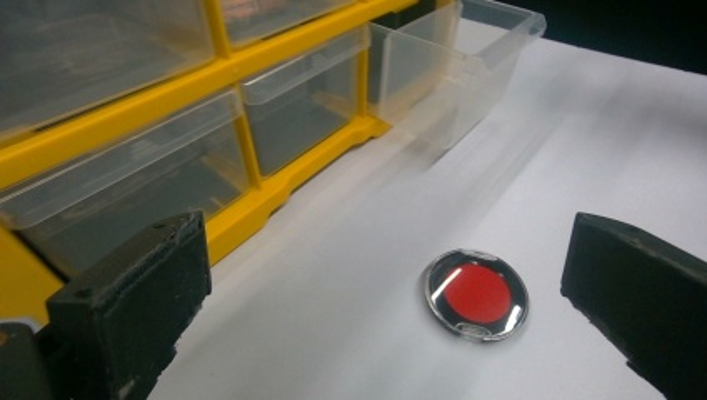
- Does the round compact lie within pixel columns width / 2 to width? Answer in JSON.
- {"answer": "yes"}
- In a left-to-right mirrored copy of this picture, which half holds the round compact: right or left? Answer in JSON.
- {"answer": "left"}
